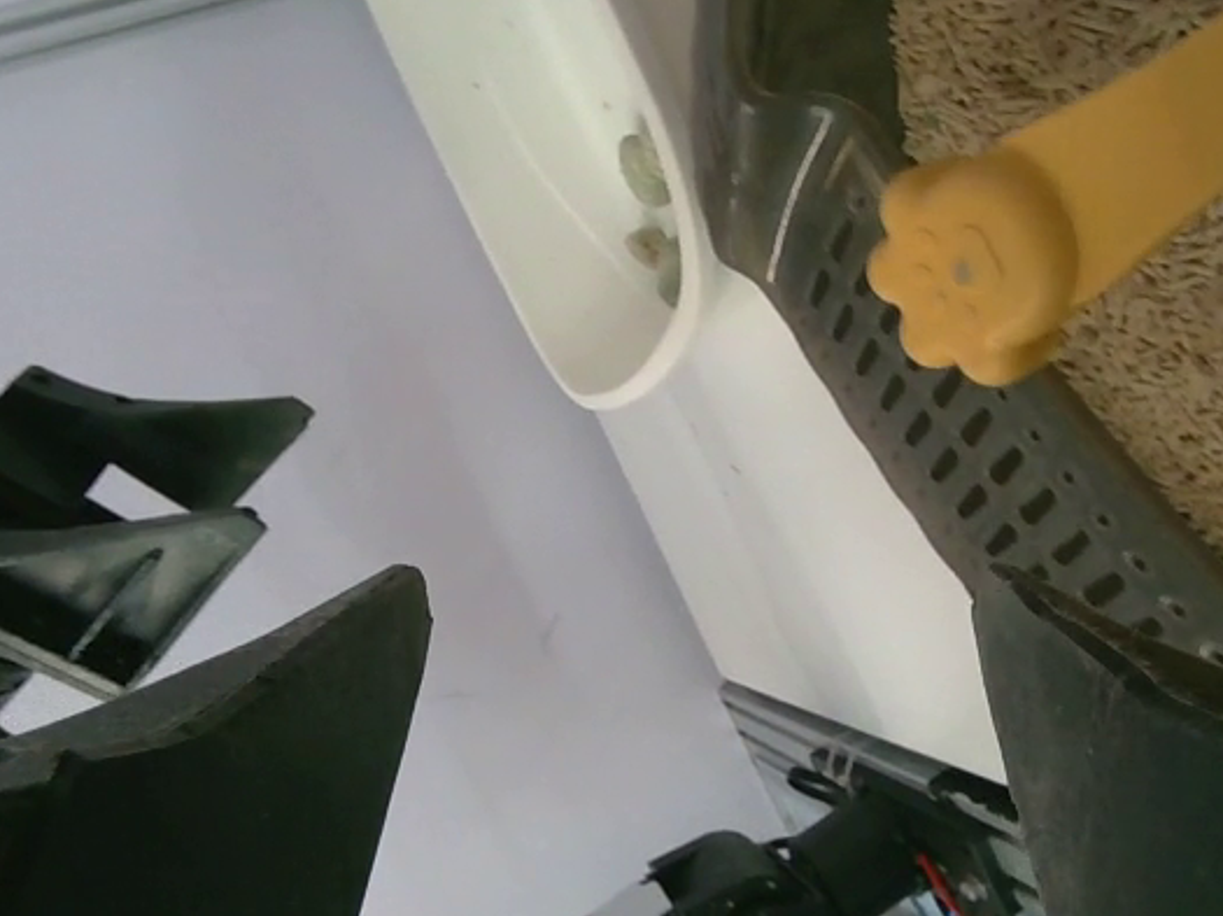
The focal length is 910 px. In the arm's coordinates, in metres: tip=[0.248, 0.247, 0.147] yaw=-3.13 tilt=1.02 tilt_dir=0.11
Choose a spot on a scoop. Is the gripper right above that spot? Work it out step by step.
Scoop: pixel (1054, 210)
Spot straight below the gripper: (1026, 398)
Error right in the image ~ -0.003 m
Error up in the image ~ 0.045 m
Image right, in the arm's axes = (cos(yaw), sin(yaw)) = (cos(-3.13), sin(-3.13)) = (-1.000, -0.012)
Image up, in the arm's axes = (-sin(yaw), cos(yaw)) = (0.012, -1.000)
Move = error right * image right + error up * image up = -0.003 * (-1.000, -0.012) + 0.045 * (0.012, -1.000) = (0.004, -0.045) m
New position = tip + move = (0.248, 0.247) + (0.004, -0.045) = (0.252, 0.202) m
Distance to move = sqrt(0.004**2 + (-0.045)**2) = 0.045 m
Lined up (within 0.02 m)? 0.045 >= 0.02, so no
